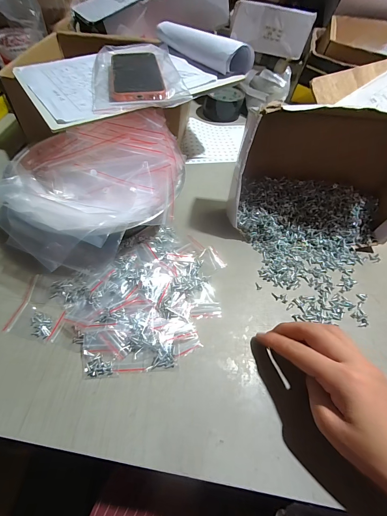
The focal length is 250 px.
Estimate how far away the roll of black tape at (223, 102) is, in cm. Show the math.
Edges: (202, 103), (243, 103)
True span parallel to the image plane ≈ 9.9 cm
Span in pixels = 243 − 202 = 41 px
Depth = focal length × true span / span in pixels = 250 × 9.9 / 41 = 60.4 cm
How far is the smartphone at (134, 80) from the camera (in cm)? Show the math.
Edges: (109, 81), (163, 81)
True span parallel to the image plane ≈ 8.4 cm
Span in pixels = 163 − 109 = 54 px
Depth = focal length × true span / span in pixels = 250 × 8.4 / 54 = 38.9 cm
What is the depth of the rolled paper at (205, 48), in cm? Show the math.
Edges: (157, 33), (253, 65)
True span parallel to the image plane ≈ 17.8 cm
Span in pixels = √((253 − 157)² + (65 − 33)²) = 101 px
Depth = focal length × true span / span in pixels = 250 × 17.8 / 101 = 44.1 cm
